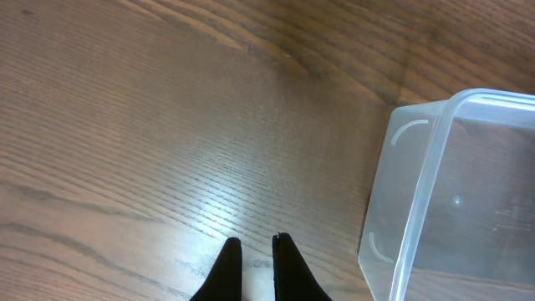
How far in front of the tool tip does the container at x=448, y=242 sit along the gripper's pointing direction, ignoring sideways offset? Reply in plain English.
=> The container is 135 millimetres ahead.
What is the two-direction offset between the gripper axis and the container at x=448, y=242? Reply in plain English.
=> Move the gripper 183 millimetres right and 132 millimetres down.
